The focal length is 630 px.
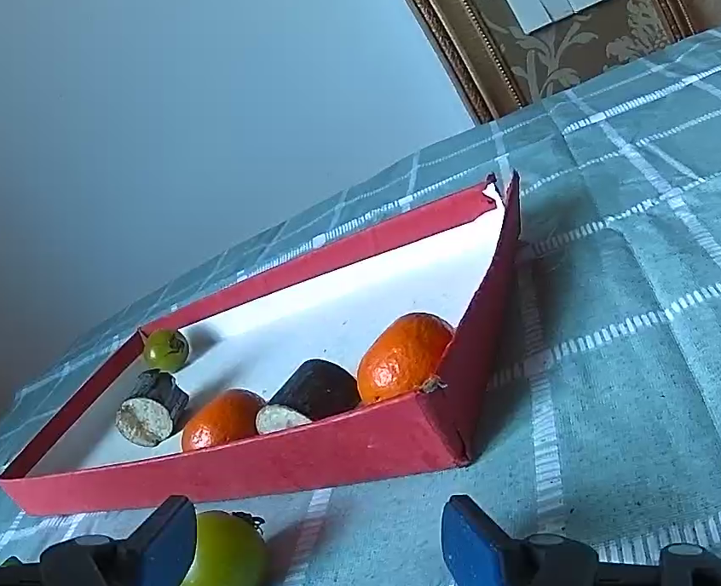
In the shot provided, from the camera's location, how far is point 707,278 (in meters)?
0.230

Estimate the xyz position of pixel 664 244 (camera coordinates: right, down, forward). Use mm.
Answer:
(139, -25, 269)

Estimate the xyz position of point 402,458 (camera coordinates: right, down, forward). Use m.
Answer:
(0.015, 0.058, 0.219)

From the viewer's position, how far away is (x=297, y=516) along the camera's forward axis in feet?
0.776

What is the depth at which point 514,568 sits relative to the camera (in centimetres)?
9.1

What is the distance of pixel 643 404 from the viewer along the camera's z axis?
19.2 centimetres

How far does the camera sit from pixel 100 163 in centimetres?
94.8

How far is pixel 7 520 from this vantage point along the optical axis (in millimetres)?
390

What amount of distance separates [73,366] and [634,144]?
2.122 ft

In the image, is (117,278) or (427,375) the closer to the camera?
(427,375)

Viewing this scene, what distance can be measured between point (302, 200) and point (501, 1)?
0.432 m

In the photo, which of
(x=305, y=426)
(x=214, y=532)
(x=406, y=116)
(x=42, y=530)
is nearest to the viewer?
(x=214, y=532)

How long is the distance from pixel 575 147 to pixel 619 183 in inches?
4.31

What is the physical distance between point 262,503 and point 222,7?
0.832 m

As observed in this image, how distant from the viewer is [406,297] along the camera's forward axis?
360 mm

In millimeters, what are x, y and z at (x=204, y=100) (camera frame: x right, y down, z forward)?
(-233, -299, 928)

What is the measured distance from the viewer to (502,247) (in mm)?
285

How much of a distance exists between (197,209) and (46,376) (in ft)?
1.178

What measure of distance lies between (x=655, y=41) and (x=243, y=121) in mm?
658

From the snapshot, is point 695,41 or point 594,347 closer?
point 594,347

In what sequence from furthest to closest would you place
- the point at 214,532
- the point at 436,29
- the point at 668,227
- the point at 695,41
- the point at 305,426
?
the point at 436,29 > the point at 695,41 > the point at 668,227 > the point at 305,426 > the point at 214,532

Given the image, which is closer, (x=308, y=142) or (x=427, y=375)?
(x=427, y=375)

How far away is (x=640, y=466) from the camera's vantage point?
0.555 ft
